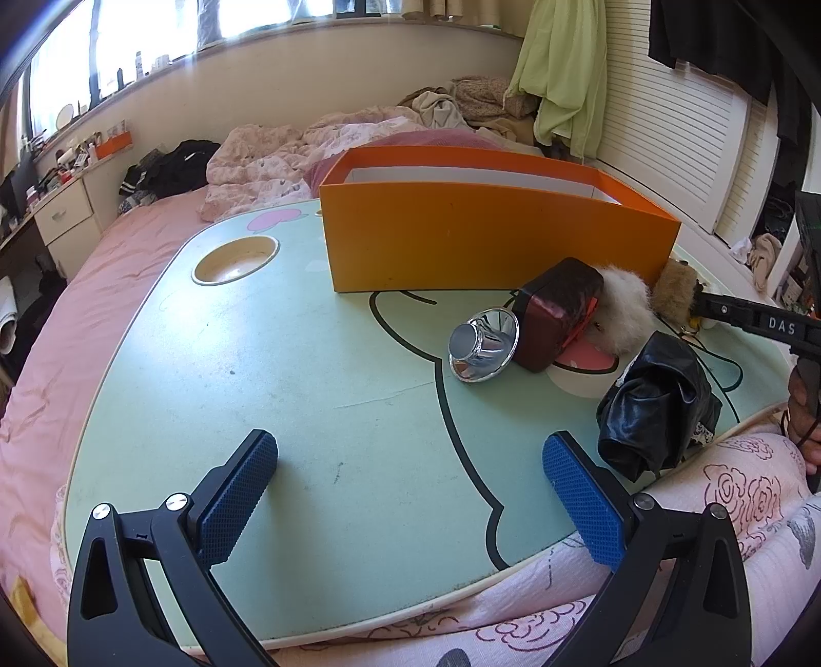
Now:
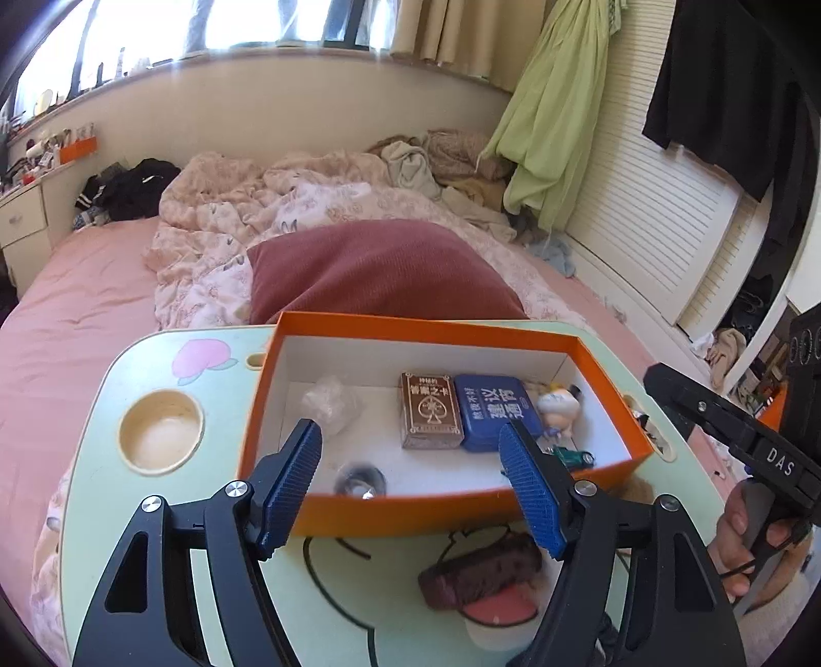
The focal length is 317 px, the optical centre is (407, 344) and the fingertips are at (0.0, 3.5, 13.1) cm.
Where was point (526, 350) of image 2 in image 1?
[557, 179]
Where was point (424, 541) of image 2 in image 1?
[487, 294]
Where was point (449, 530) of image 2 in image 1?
[510, 287]
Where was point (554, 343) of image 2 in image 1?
[581, 175]
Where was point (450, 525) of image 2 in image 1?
[511, 282]
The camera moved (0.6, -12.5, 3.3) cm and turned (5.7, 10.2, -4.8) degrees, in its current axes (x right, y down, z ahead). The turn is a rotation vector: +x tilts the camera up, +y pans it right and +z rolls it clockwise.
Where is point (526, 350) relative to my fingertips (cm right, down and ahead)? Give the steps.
In image 1: (557, 179)
Lens distortion: too large to triangulate
Estimated depth ≈ 24.8 cm
Right of the camera ≈ 9.8 cm
Down from the camera ≈ 0.5 cm
Offset = (right, down, depth) − fingertips = (9.8, 0.5, 24.8) − (0.0, 3.5, 13.1) = (9.8, -3.0, 11.7) cm
Would the fingertips close on that exact spot? no
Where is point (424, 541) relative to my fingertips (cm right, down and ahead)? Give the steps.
In image 1: (487, 294)
Lens distortion: too large to triangulate
Estimated depth ≈ 16.2 cm
Right of the camera ≈ 1.0 cm
Down from the camera ≈ 11.7 cm
Offset = (right, down, depth) − fingertips = (1.0, 11.7, 16.2) − (0.0, 3.5, 13.1) = (1.0, 8.2, 3.1) cm
Would the fingertips close on that exact spot? no
